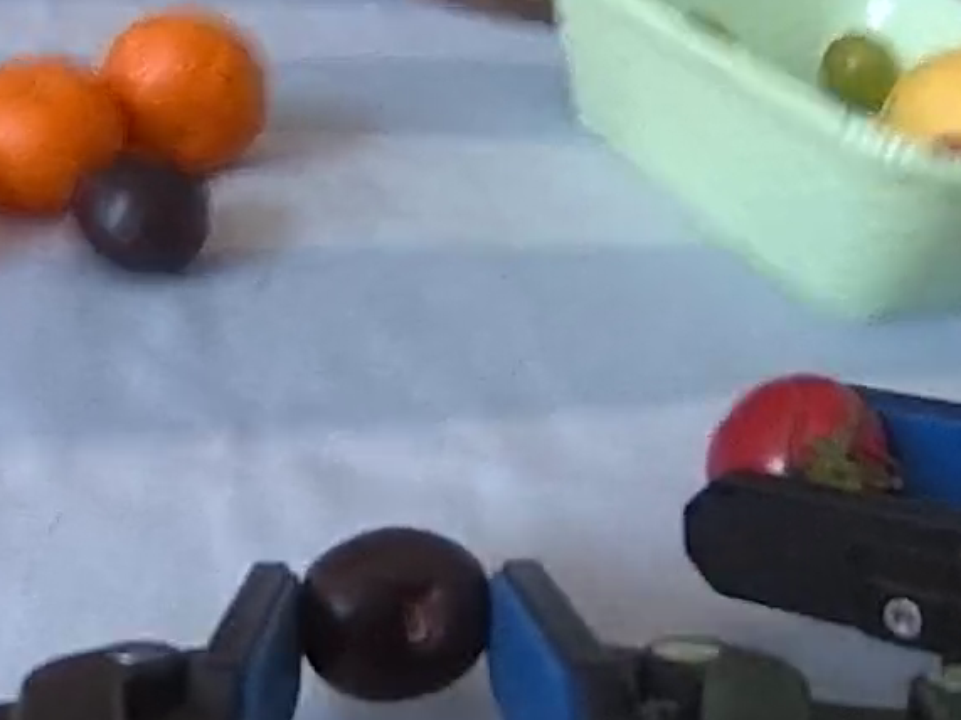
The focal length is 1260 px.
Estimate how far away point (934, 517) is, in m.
0.145
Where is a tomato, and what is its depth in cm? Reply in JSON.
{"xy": [786, 429], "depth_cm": 17.4}
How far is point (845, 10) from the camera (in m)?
0.436
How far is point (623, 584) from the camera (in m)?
0.212
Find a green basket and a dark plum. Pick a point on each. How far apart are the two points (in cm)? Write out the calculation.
Green basket: at (854, 187), depth ≈ 27.7 cm
Dark plum: at (394, 613), depth ≈ 14.4 cm
Difference across the image ≈ 12.2 cm
Depth difference = 27.7 - 14.4 = 13.3 cm
Total distance = √(difference across the image² + depth difference²) = √(12.2² + 13.3²) = 18.0 cm
